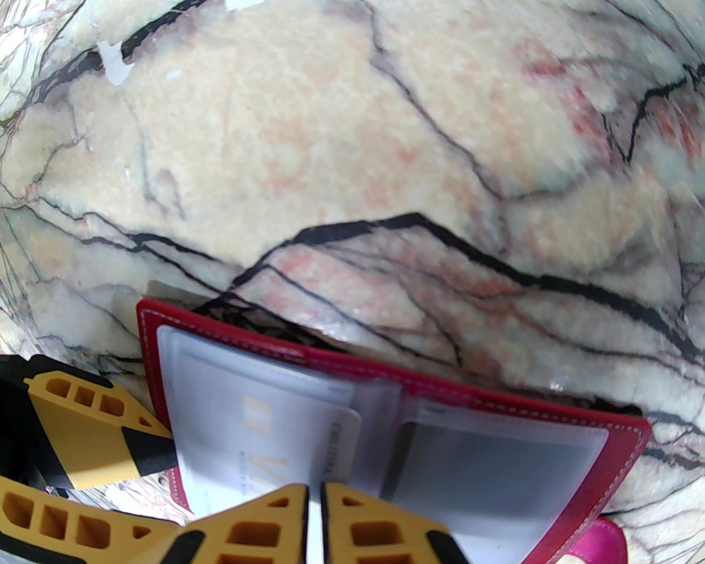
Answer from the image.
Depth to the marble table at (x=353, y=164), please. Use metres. It's about 0.08 metres away.
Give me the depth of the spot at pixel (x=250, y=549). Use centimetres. It's roughly 5 centimetres from the lens.
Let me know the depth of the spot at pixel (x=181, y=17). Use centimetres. Approximately 8 centimetres.
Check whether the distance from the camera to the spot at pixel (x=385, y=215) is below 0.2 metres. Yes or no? yes
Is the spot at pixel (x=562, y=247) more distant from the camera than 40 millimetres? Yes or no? yes
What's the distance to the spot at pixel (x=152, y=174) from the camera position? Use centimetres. It's 10 centimetres away.
